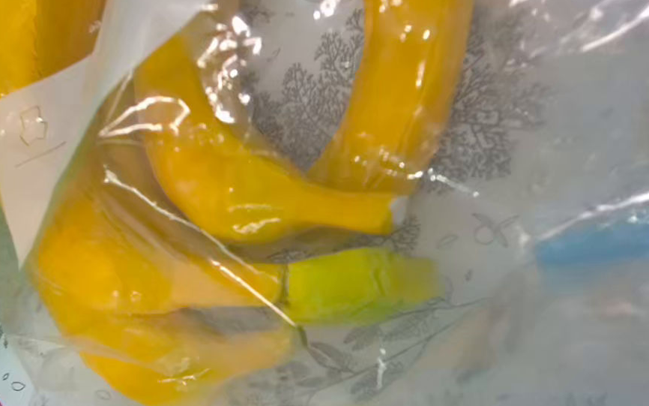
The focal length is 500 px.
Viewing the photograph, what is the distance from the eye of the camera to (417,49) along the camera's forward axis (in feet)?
0.537

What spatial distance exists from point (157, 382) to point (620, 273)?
0.143 m

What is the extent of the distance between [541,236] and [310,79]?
0.089m

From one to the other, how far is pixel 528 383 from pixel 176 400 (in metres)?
0.115

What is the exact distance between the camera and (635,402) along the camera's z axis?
14.8 centimetres

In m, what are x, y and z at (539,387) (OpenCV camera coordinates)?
(0.061, 0.051, 0.154)

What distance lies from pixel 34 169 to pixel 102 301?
0.148ft

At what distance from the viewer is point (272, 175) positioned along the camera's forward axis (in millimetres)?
163

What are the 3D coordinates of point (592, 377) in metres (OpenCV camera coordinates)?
(0.073, 0.046, 0.152)

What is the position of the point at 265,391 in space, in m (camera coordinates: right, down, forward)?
(-0.021, 0.063, 0.174)

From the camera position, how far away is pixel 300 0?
197 mm

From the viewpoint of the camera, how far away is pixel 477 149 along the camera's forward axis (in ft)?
0.566

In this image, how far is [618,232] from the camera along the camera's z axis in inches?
6.22

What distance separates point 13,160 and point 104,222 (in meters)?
0.034

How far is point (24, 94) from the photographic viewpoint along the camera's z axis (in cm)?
15.2

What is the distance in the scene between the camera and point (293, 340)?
0.556 feet

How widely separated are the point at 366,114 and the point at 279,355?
3.09 inches

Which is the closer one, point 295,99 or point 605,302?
point 605,302

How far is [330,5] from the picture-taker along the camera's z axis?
194mm

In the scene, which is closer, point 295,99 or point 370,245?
point 370,245
